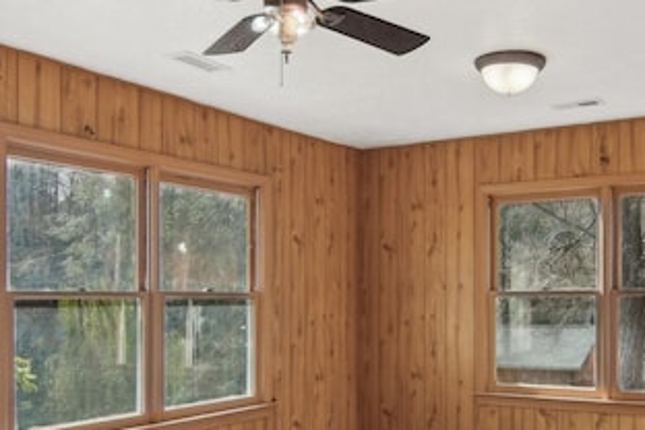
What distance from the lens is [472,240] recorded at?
5.54 metres

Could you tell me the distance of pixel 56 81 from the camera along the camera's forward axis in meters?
4.08

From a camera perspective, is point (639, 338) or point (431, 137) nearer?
point (639, 338)

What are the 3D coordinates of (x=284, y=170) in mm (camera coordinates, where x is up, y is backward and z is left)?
(304, -5413, 249)

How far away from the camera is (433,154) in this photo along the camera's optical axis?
5786 mm

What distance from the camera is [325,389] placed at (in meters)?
5.65

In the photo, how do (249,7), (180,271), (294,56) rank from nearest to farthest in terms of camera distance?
1. (249,7)
2. (294,56)
3. (180,271)

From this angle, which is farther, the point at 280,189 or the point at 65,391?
the point at 280,189

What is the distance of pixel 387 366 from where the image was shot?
19.3ft

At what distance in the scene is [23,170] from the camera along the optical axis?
3934mm

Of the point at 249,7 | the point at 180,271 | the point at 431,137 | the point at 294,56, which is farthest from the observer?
the point at 431,137

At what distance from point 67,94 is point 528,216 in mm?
3126

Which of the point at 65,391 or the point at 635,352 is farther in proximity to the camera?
the point at 635,352

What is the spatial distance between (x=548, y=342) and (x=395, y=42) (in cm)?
321

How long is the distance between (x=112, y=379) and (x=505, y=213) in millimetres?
2939

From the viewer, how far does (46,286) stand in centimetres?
397

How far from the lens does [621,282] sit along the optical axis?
16.0ft

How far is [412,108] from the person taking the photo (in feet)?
15.8

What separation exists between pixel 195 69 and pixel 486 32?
1.57 m

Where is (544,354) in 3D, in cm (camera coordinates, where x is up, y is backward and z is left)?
(-101, -519, -161)

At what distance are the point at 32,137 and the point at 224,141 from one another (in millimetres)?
1324

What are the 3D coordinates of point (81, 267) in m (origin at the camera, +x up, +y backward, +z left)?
(-0.29, -4.15, 1.24)

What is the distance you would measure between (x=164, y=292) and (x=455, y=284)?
2203 millimetres
